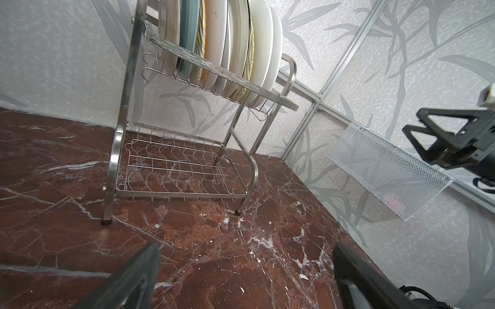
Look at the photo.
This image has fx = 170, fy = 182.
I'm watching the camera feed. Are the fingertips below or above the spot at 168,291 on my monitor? In the image, the fingertips are above the spot at 168,291.
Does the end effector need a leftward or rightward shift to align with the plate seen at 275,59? Going by the photo, right.
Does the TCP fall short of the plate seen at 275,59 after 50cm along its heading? nope
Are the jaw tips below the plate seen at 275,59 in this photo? Yep.
